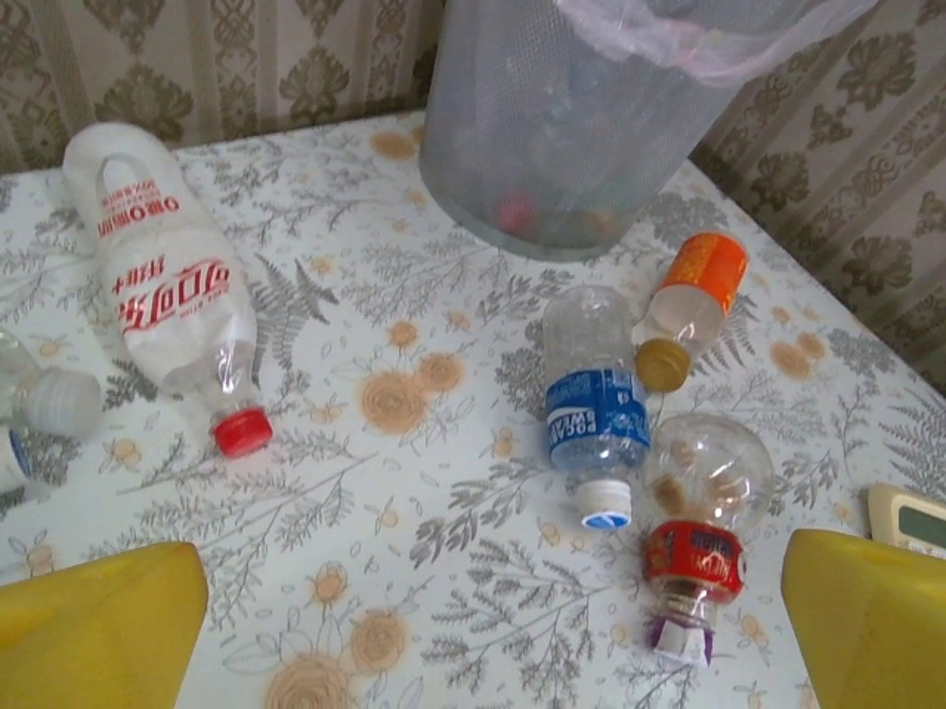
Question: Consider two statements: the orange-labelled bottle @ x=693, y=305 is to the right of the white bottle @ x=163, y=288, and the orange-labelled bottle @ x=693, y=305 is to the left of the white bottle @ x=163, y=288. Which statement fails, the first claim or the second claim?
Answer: the second claim

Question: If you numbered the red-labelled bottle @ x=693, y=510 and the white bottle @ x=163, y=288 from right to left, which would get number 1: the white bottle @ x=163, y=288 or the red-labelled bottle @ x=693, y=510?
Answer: the red-labelled bottle

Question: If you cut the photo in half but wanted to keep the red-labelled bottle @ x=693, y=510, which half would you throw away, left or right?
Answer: left

